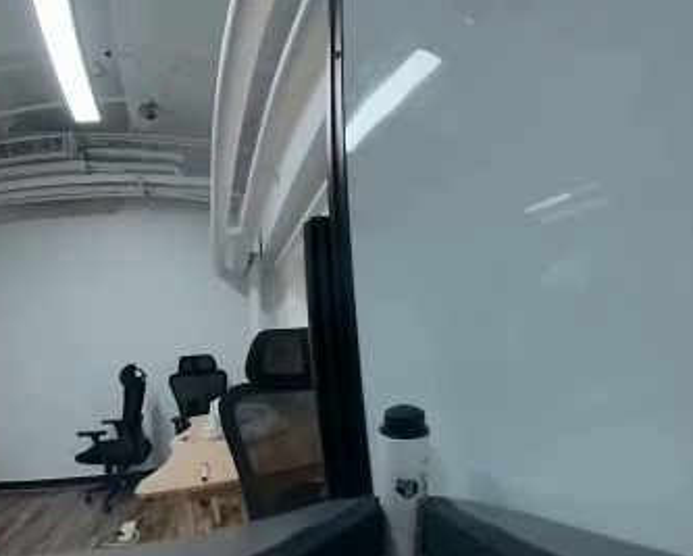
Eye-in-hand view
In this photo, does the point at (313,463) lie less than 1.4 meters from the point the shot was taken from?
Yep
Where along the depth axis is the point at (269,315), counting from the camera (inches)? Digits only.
112.5
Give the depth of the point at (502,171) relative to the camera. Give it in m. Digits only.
0.080
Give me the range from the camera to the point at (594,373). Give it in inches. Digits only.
2.0
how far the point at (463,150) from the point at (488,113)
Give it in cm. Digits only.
1.4
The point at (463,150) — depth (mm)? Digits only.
94
